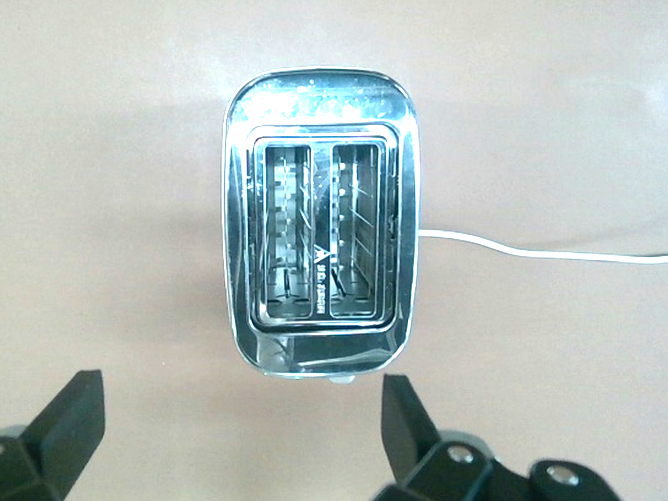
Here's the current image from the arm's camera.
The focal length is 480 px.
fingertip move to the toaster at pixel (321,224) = 47 mm to the right; 25 mm up; 216 mm forward.
